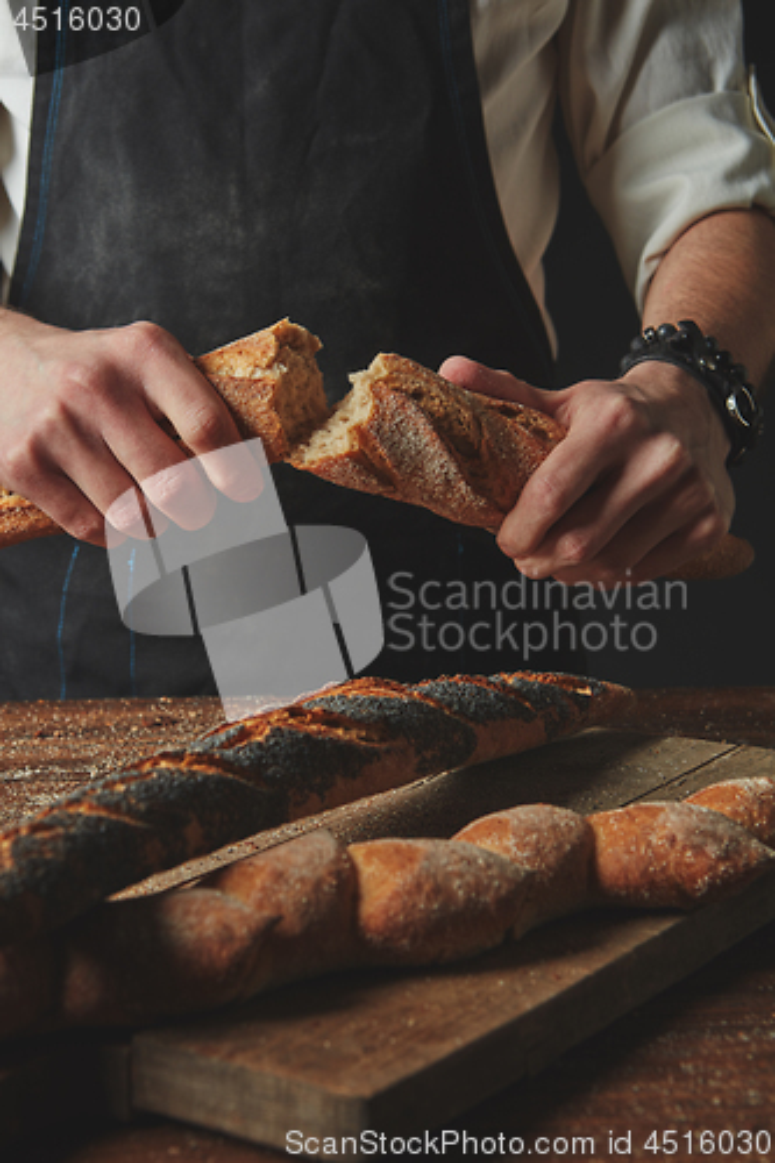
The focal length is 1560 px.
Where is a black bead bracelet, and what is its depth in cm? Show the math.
Pixel: (708, 375)
Edges: (648, 329), (759, 431)
Size in pixels = sqrt((759 - 648)^2 + (431 - 329)^2) = 151 px
Actual size: about 8.0 cm
Distance from the camera = focal length * actual size / size in pixels = 1560 * 8.0 / 151 = 82.6 cm
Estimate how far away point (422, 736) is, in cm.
72.2
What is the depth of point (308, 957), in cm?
56.5
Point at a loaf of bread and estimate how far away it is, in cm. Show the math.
Pixel: (429, 443)
Edges: (322, 426), (543, 459)
Size in pixels = sqrt((543 - 322)^2 + (459 - 426)^2) = 223 px
Actual size: about 10.6 cm
Distance from the camera = focal length * actual size / size in pixels = 1560 * 10.6 / 223 = 74.2 cm
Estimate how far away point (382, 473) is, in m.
0.742
